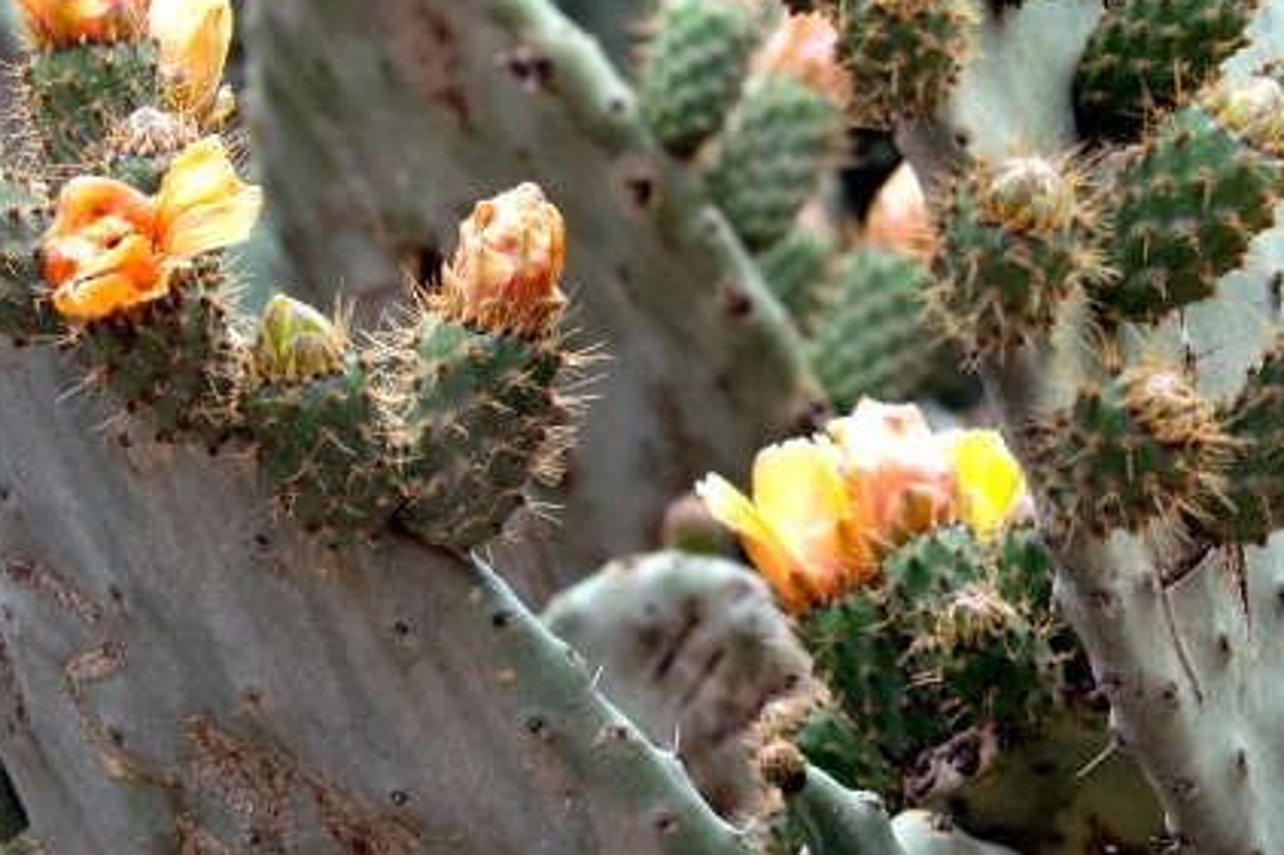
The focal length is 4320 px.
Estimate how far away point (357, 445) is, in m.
0.929
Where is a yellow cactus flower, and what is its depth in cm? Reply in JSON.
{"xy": [144, 232], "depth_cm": 91.5}
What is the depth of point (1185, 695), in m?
0.955
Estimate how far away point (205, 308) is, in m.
0.922
